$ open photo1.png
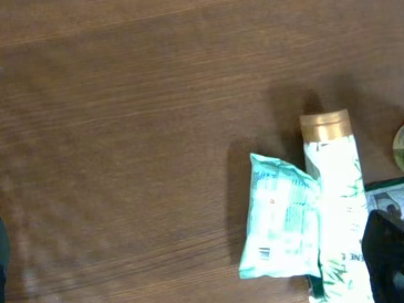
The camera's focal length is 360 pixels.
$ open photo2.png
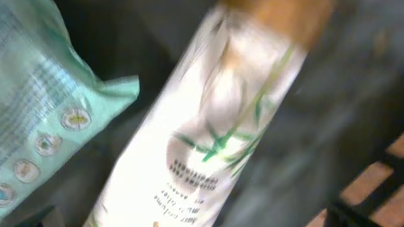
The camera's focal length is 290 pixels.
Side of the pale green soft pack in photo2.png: left.
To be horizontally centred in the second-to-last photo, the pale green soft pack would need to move left.
